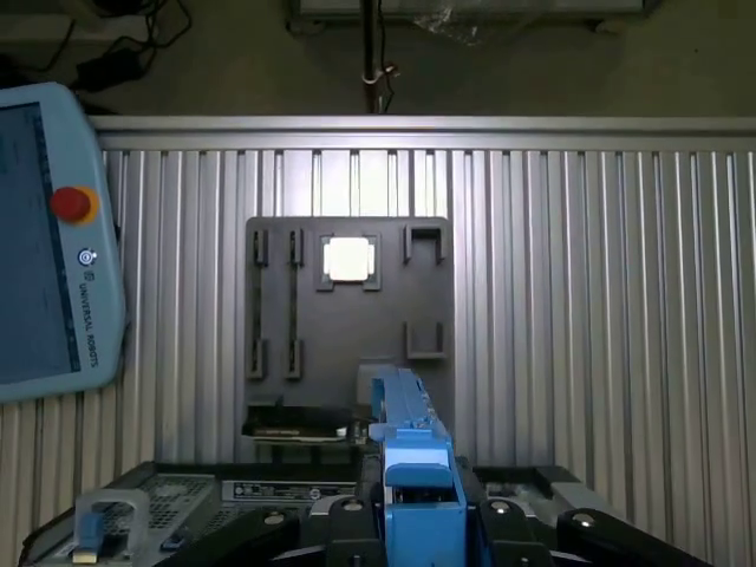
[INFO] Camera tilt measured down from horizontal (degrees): 85
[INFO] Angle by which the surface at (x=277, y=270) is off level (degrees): 3
